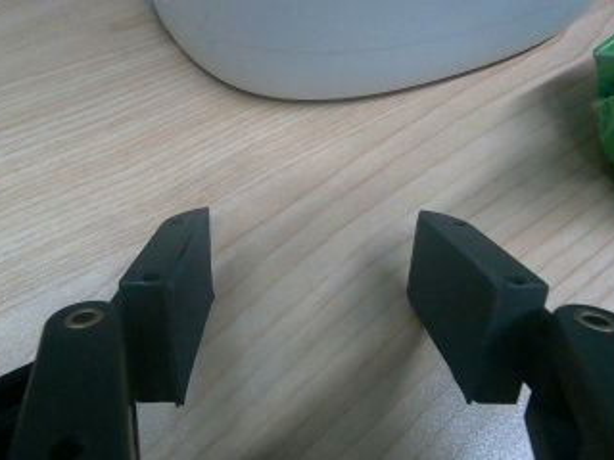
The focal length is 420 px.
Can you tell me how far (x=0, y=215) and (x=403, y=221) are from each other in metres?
0.118

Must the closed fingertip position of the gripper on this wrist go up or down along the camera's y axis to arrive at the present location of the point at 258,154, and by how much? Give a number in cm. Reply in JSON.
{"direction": "up", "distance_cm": 3.2}

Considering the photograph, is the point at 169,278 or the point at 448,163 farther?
the point at 448,163

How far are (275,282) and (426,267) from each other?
0.133 ft

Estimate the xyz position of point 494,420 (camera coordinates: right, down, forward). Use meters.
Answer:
(0.043, 0.044, 0.099)

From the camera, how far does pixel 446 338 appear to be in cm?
8.3

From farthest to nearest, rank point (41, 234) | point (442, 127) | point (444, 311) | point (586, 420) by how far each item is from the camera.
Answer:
point (442, 127)
point (41, 234)
point (444, 311)
point (586, 420)

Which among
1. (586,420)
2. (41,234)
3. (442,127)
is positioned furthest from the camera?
(442,127)

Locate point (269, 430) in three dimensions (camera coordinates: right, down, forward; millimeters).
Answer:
(-9, 46, 94)

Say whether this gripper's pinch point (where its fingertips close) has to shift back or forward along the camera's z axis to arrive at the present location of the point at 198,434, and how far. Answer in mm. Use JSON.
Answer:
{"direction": "back", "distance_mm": 21}

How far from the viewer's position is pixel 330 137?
0.137m

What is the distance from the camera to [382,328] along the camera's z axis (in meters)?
0.108

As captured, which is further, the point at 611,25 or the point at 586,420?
the point at 611,25

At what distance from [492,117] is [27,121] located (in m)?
0.156

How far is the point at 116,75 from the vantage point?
14.5 centimetres

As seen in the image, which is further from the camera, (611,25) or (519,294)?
(611,25)

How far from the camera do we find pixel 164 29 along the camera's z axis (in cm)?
15.8

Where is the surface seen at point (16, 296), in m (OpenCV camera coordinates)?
(-0.077, 0.018, 0.104)

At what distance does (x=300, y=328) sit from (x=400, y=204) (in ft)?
0.158

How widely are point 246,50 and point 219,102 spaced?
0.083 feet

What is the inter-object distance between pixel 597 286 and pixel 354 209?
0.223 ft

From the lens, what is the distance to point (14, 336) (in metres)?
0.099

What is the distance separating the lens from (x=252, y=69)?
0.126 meters

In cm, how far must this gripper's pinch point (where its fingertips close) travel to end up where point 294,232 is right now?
0.9

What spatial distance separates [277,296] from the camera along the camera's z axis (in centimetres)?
11.0

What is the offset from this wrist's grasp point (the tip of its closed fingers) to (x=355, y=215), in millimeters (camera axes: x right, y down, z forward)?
(13, -12, 9)

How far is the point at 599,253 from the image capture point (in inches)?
4.82
